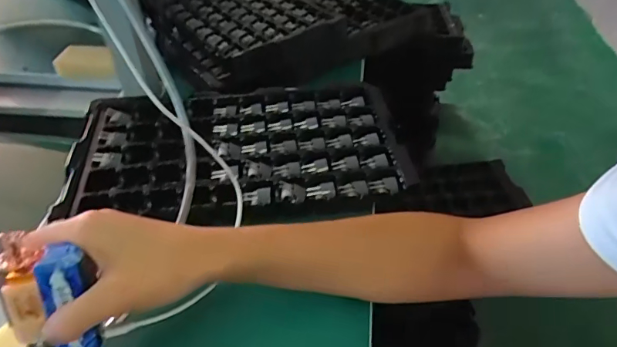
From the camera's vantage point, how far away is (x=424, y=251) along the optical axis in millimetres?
360

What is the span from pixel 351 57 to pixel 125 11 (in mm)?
341

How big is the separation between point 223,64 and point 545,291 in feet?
1.525

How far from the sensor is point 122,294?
0.944 feet

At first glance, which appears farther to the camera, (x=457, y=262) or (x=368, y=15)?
(x=368, y=15)

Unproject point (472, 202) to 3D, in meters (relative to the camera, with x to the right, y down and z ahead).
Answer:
(0.266, 0.047, 0.734)

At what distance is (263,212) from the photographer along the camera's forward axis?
45.3 centimetres

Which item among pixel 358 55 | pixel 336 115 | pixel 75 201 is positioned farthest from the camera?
pixel 358 55

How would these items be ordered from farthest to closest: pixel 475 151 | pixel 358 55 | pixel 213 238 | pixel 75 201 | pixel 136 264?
pixel 475 151, pixel 358 55, pixel 75 201, pixel 213 238, pixel 136 264

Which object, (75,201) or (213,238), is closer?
(213,238)

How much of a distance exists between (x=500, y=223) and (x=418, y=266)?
79mm

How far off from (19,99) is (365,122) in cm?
53.3

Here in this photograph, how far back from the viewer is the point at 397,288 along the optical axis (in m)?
0.377

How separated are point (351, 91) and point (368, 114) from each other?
0.045m

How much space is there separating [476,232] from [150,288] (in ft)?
0.838

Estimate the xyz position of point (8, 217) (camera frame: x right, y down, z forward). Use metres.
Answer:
(-0.469, 0.069, 0.706)

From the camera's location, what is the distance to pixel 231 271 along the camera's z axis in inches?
13.01

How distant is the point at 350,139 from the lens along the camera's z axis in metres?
0.524

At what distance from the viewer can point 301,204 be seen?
17.92 inches

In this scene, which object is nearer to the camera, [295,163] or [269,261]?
[269,261]

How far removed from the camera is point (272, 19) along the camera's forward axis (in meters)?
0.690

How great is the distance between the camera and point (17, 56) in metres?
0.723

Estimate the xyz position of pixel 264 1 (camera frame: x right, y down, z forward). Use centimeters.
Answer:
(-7.2, -27.8, 73.2)
